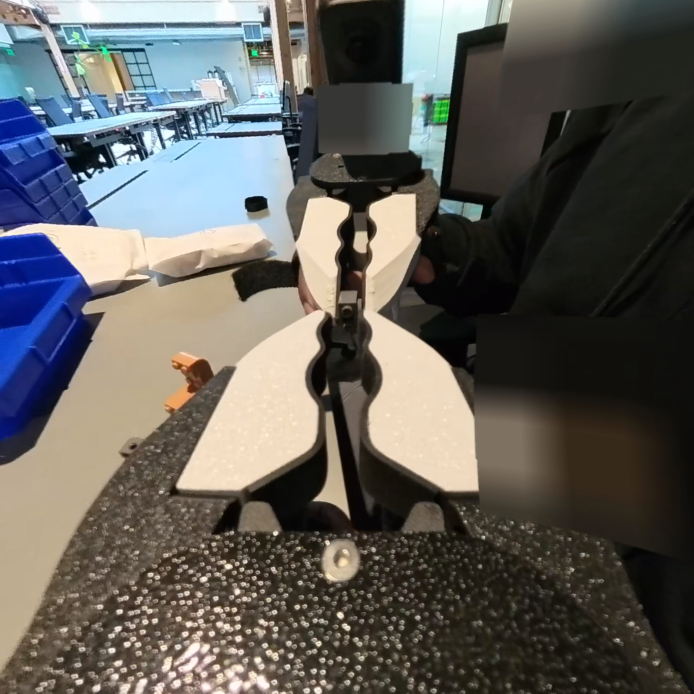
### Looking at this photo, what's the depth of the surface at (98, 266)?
roughly 43.6 centimeters

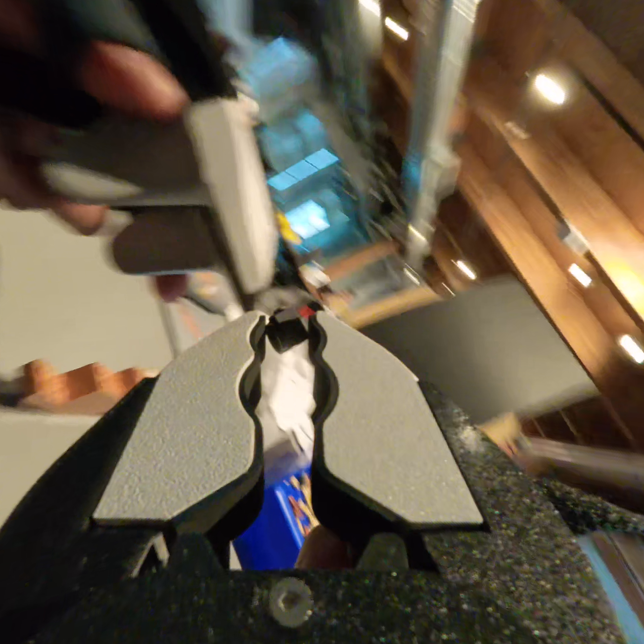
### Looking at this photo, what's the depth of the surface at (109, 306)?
roughly 28.0 centimeters

